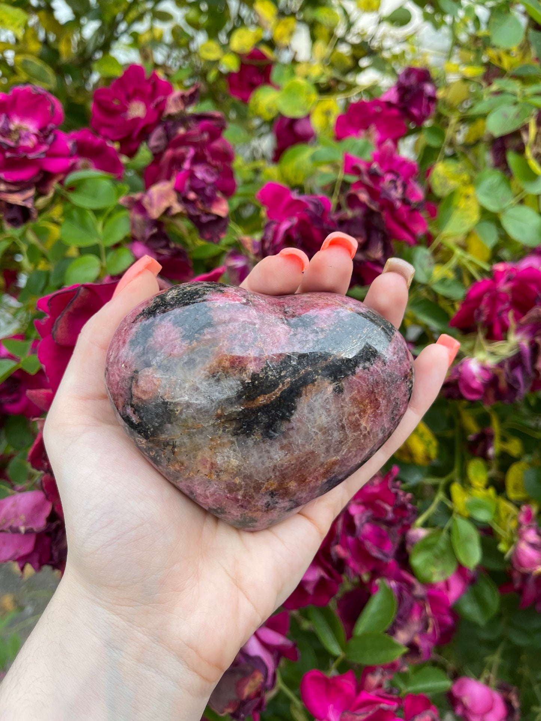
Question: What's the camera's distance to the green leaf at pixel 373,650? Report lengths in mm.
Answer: 323 mm

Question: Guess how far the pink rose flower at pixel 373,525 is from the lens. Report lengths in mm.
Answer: 331 mm

